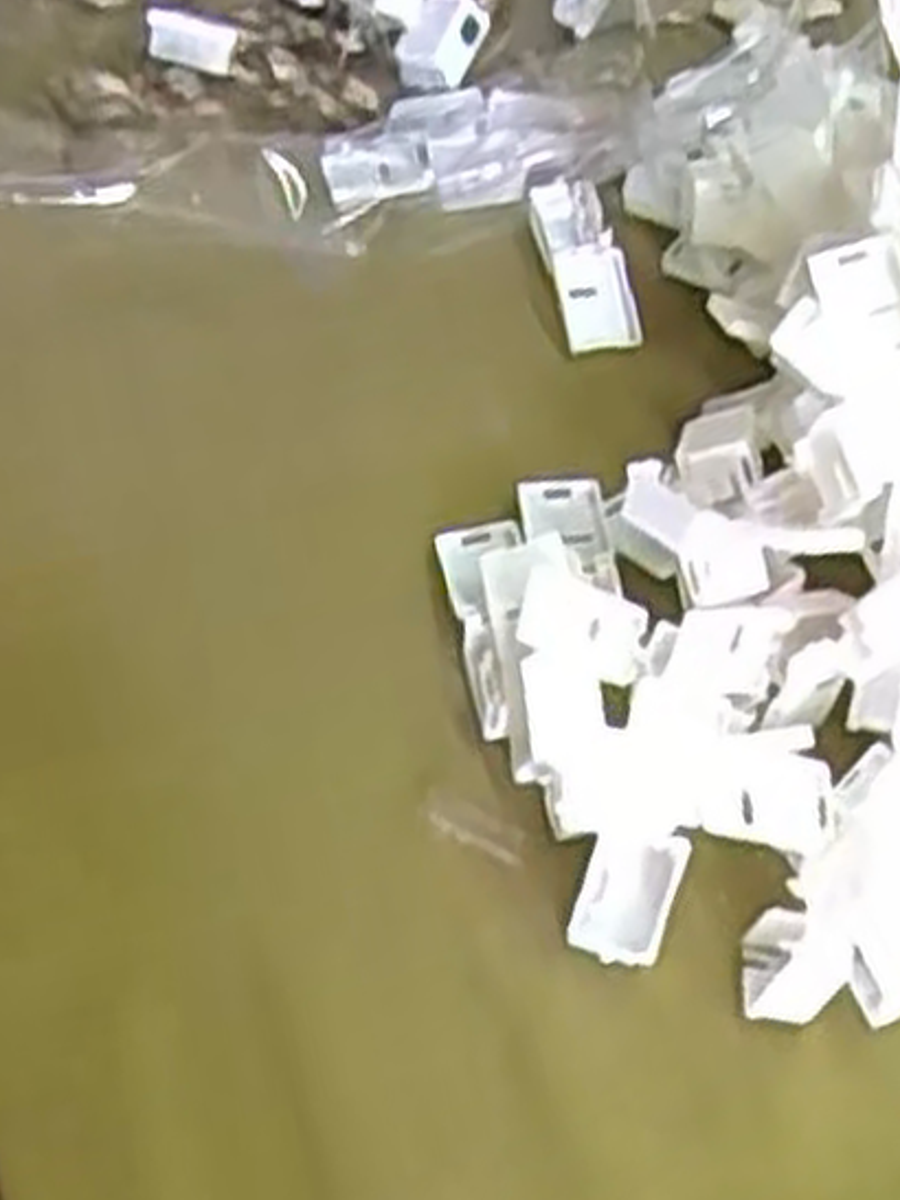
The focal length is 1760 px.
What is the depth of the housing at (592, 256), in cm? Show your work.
Endpoints: (557, 177), (612, 352)
True size ≈ 4.8 cm
Apparent size = sqrt((612 - 557)^2 + (352 - 177)^2) = 183 px
Distance = focal length * true size / apparent size = 1760 * 4.8 / 183 = 46.2 cm
